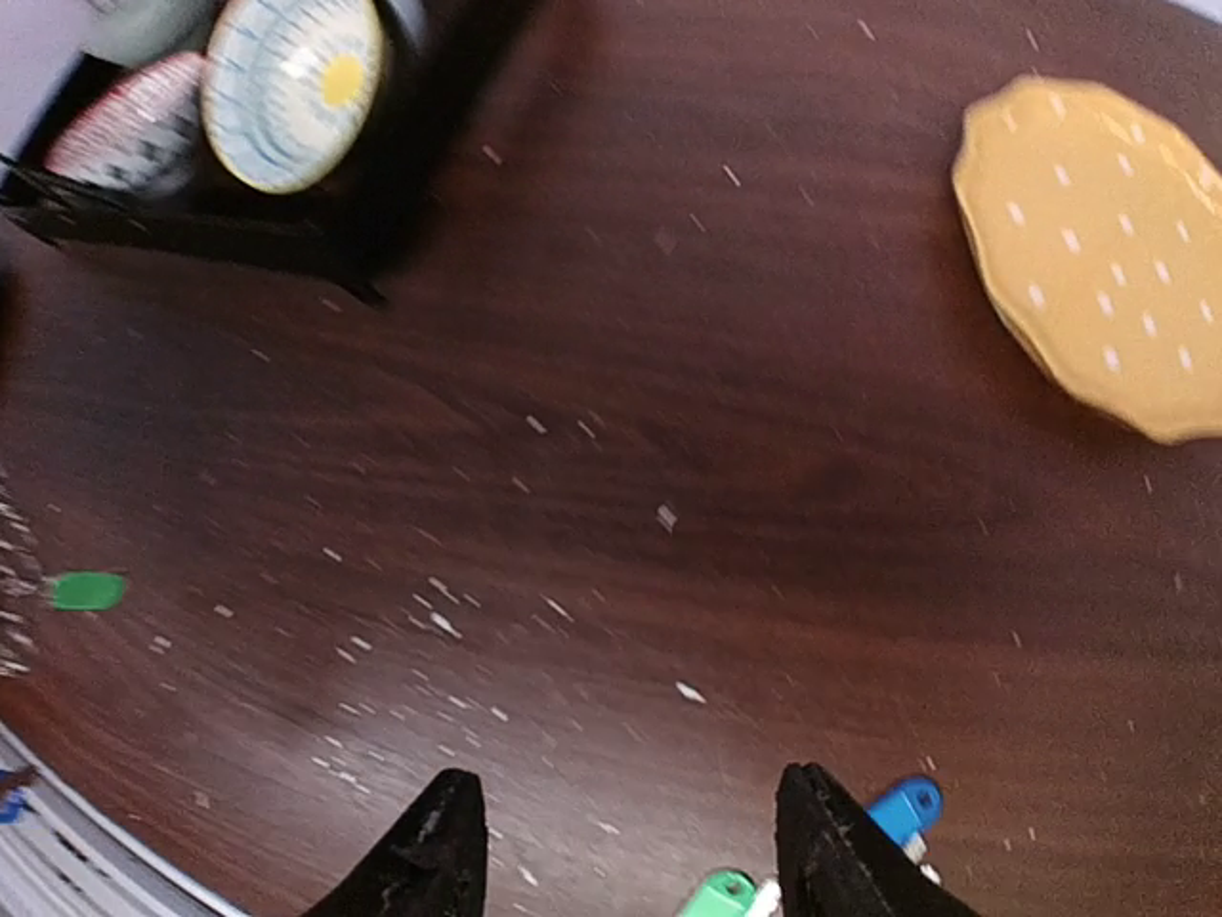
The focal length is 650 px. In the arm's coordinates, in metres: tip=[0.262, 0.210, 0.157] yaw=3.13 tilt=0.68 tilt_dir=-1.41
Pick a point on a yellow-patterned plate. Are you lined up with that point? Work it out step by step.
Yellow-patterned plate: at (1089, 199)
Where the gripper would land, going straight down: (684, 695)
Offset right in the picture ≈ 0.224 m
Offset up in the picture ≈ 0.218 m
Picture right, in the arm's axes = (cos(yaw), sin(yaw)) = (cos(3.13), sin(3.13)) = (-1.000, 0.012)
Picture up, in the arm's axes = (-sin(yaw), cos(yaw)) = (-0.012, -1.000)
Move = offset right × picture right + offset up × picture up = 0.224 × (-1.000, 0.012) + 0.218 × (-0.012, -1.000) = (-0.227, -0.215) m
Target = tip + move = (0.262, 0.210) + (-0.227, -0.215) = (0.035, -0.005) m
Distance to move = √((-0.227)² + (-0.215)²) = 0.313 m
Lined up (within 0.02 m)? 0.313 ≥ 0.02, so no
